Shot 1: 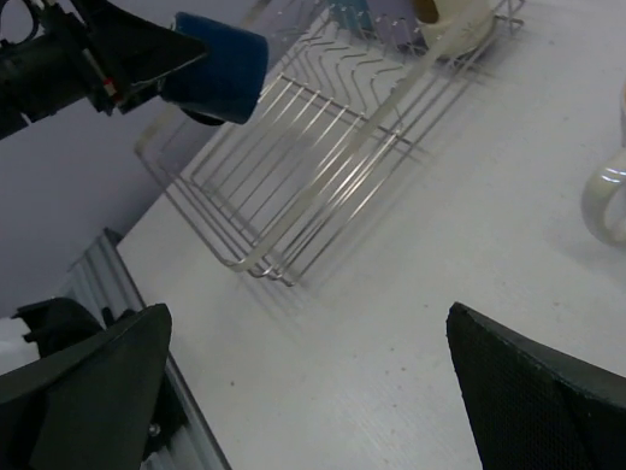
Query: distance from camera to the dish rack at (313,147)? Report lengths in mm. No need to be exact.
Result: ~600 mm.
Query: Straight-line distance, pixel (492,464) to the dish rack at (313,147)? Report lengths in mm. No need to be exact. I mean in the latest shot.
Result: ~518 mm.
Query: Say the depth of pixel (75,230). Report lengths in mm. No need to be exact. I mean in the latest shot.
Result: ~735 mm.
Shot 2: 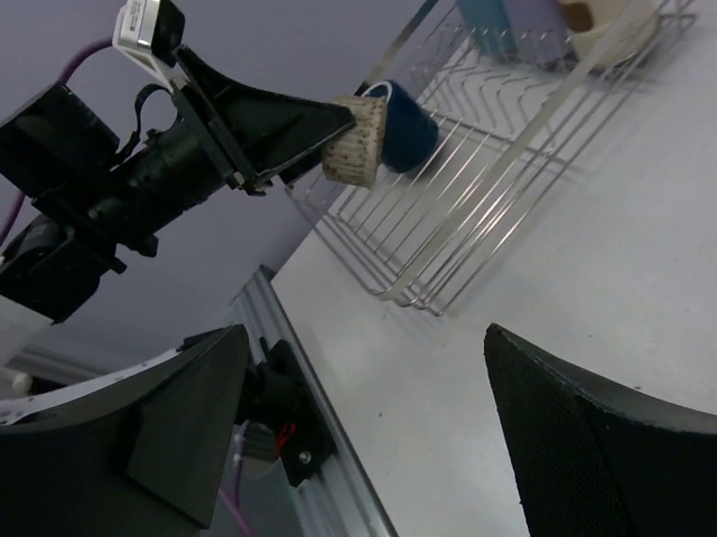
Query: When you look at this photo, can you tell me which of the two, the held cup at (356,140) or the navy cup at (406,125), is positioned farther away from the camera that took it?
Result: The navy cup.
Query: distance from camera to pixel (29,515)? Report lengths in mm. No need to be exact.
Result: ~58 mm.
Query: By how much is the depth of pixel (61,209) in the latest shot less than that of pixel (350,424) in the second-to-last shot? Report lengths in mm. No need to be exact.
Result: 115 mm.
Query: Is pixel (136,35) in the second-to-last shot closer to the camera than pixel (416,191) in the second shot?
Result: Yes.
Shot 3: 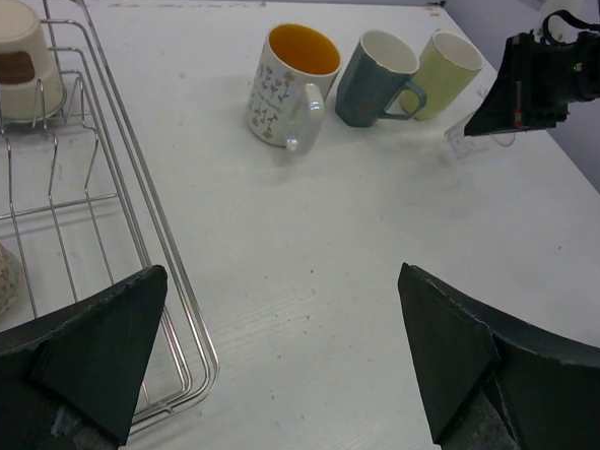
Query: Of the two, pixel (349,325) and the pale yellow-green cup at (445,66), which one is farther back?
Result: The pale yellow-green cup at (445,66).
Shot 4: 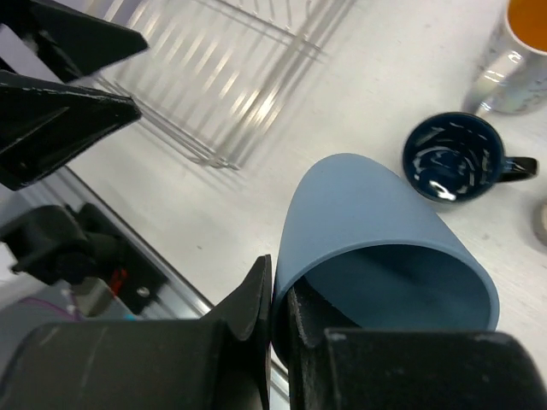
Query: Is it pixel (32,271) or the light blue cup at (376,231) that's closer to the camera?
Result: The light blue cup at (376,231).
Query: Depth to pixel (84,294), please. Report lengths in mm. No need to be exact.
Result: ~503 mm.
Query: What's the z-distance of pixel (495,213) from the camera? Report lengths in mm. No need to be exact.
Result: ~369 mm.
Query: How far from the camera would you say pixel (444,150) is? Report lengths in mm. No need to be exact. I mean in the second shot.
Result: ~589 mm.
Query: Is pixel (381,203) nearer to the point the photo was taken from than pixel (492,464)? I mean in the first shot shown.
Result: No.
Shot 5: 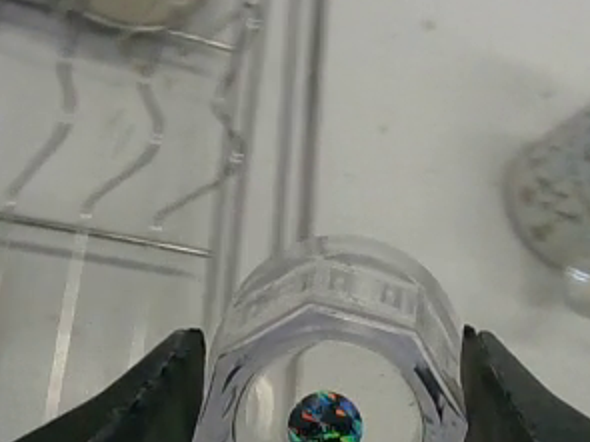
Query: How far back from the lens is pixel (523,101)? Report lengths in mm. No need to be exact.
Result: ~482 mm.
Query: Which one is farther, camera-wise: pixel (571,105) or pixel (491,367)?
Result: Pixel (571,105).
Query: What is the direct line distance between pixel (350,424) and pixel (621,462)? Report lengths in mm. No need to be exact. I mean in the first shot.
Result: ~370 mm.
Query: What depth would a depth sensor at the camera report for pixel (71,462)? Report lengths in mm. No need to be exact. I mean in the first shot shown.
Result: ~86 mm.
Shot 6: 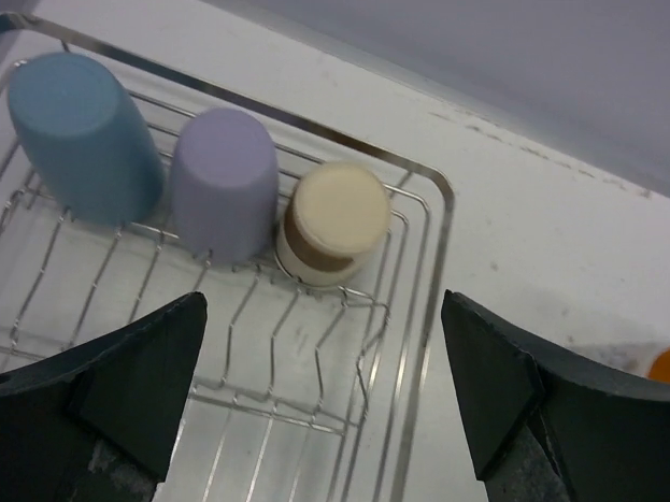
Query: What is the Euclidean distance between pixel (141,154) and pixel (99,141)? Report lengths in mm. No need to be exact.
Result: ~37 mm.
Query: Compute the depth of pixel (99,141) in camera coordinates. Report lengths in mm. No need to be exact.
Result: ~227 mm.
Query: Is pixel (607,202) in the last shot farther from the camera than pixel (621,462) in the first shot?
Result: Yes.
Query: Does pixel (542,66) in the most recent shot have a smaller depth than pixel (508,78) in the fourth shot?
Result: No.
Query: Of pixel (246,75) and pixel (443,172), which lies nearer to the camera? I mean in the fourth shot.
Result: Pixel (443,172).
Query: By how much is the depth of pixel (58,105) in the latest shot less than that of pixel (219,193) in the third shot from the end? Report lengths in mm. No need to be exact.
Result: 258 mm.
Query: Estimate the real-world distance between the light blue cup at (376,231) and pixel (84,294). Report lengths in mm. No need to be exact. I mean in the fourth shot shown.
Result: ~529 mm.
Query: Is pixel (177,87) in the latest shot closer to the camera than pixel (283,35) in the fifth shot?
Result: Yes.
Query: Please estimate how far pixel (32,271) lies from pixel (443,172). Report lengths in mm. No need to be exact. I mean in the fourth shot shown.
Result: ~477 mm.
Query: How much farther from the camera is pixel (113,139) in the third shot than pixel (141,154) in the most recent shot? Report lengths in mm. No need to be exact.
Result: 171 mm.
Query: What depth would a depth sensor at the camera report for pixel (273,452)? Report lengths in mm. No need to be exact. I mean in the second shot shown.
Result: ~530 mm.
